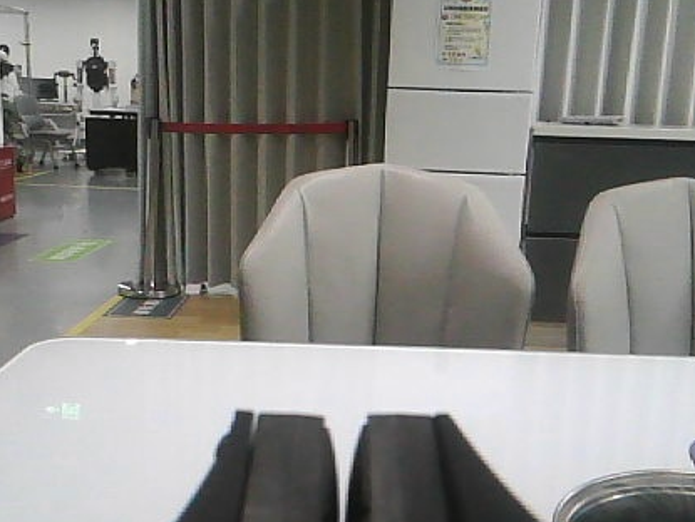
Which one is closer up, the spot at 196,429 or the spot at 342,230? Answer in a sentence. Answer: The spot at 196,429 is in front.
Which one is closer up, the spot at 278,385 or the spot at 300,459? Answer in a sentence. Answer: The spot at 300,459 is in front.
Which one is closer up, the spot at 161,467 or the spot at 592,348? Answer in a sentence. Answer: The spot at 161,467 is in front.
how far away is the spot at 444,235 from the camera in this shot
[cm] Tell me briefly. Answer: Estimated at 139.8 centimetres.
